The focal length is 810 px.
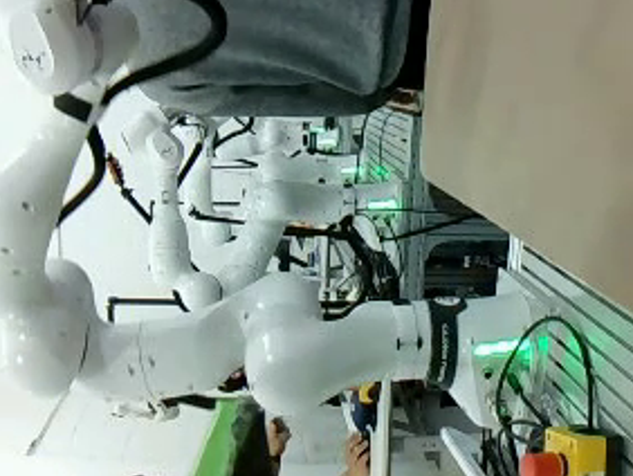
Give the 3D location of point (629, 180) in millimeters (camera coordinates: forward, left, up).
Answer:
(529, -214, 39)

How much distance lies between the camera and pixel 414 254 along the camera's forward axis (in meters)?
2.109

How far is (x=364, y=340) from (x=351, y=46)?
550 mm

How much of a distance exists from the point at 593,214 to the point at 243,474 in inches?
20.17

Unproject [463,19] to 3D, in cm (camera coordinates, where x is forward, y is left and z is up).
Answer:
(101.1, -18.5, 28.3)

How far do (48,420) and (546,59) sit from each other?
4.479 meters

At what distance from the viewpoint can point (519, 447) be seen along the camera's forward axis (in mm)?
1018

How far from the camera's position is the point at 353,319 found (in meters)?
1.056

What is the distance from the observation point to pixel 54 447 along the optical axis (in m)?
4.320

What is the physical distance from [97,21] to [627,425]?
717 mm

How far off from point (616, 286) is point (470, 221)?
5.266 feet

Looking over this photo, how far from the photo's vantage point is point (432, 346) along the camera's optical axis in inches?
41.90

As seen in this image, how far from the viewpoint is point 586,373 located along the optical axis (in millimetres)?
886

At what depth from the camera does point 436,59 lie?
1171 millimetres

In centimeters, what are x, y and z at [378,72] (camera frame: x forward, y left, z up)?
(136.8, -10.2, 28.1)

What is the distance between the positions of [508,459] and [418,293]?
1.048 m

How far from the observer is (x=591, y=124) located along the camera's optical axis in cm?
59.5

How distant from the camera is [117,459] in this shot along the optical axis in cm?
418.9
